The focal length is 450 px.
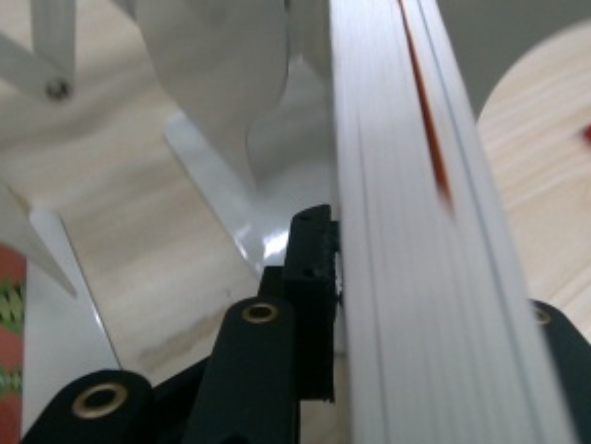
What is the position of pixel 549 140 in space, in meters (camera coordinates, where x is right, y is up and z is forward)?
(0.128, 0.041, 0.214)

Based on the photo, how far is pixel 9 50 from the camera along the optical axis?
15.5 centimetres

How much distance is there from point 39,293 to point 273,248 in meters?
0.09

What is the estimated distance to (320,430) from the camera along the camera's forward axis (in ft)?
0.50

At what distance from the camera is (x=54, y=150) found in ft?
0.70

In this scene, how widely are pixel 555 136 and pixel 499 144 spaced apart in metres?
0.03

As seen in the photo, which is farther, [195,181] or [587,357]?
[195,181]

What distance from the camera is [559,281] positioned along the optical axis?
177mm

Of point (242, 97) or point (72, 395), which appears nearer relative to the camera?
point (72, 395)

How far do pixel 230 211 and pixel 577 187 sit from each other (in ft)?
0.53

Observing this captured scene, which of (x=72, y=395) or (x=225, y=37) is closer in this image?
(x=72, y=395)

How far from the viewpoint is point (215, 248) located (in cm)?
18.7

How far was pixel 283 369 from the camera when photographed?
0.06 m

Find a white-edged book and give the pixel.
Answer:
(418, 222)

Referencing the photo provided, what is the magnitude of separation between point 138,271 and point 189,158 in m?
0.06

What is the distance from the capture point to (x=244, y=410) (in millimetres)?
55

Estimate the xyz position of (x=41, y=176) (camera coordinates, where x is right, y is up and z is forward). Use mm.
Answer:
(-113, 20, 206)

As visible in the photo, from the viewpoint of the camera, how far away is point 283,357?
65mm
